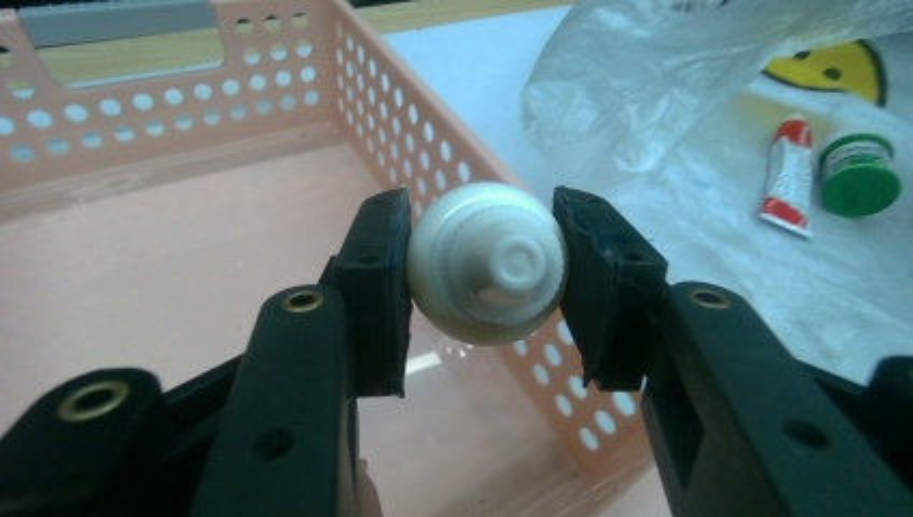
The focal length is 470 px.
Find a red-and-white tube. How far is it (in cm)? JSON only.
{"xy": [791, 173], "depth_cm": 31.9}
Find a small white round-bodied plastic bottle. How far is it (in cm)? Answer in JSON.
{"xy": [485, 268], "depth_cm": 9.0}
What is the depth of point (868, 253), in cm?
29.4
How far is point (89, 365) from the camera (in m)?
0.19
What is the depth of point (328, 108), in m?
0.30
